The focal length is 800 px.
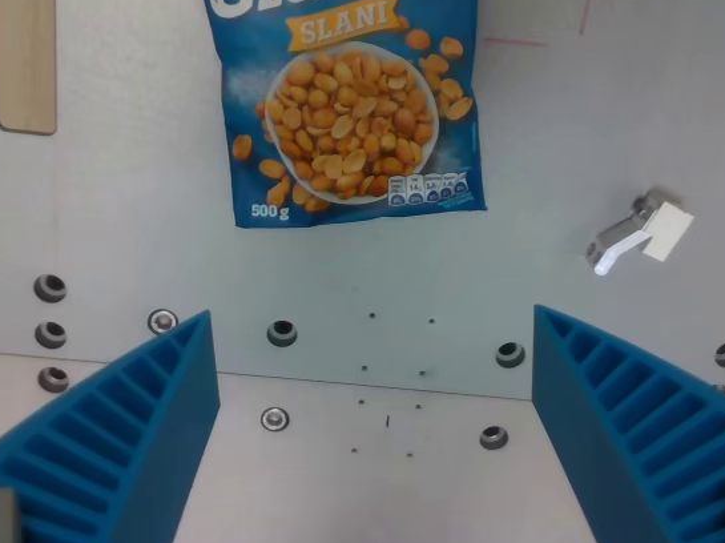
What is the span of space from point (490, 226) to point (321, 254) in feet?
0.39

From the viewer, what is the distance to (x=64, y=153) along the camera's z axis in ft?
1.69

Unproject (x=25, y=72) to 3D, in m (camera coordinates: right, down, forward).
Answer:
(-0.203, -0.120, 0.492)

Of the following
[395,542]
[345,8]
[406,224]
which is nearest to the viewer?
[345,8]

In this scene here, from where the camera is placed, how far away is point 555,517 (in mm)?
670

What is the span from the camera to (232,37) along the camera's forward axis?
449 mm

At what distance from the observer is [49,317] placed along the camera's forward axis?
565 mm

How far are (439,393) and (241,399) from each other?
0.15m

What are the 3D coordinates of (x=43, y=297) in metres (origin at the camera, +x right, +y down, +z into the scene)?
(-0.220, 0.018, 0.558)

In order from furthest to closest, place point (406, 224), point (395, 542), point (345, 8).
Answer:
point (395, 542) > point (406, 224) > point (345, 8)

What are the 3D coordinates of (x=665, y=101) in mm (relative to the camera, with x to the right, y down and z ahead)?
(194, -109, 517)

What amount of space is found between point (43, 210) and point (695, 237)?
0.44 m

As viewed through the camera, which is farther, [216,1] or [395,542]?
[395,542]

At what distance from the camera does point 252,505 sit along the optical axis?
64.7 cm

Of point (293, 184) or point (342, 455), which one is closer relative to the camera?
point (293, 184)

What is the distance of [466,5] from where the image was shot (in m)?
0.44

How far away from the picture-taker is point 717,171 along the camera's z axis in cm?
54.0

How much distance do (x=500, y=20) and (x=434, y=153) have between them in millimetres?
90

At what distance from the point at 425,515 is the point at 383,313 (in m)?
0.19

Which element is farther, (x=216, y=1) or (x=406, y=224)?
(x=406, y=224)

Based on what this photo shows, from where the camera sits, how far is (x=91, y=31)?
18.99 inches

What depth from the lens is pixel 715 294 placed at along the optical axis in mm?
583

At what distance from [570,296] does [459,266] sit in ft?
0.28
